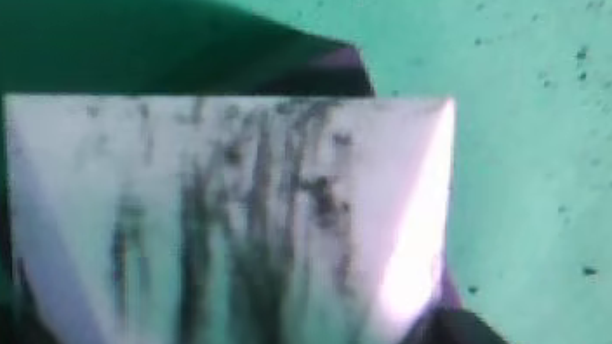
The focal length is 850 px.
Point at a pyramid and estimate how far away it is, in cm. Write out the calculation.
Pixel: (225, 233)
Edges: (23, 328), (426, 328)
Size in the image = 426 − 23 = 403 px
Actual size ≈ 4.9 cm
Depth = focal length × actual size ÷ size in the image = 850 × 4.9 ÷ 403 = 10.3 cm
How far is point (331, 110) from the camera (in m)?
0.102
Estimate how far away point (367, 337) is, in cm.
10.0
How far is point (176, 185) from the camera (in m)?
0.098
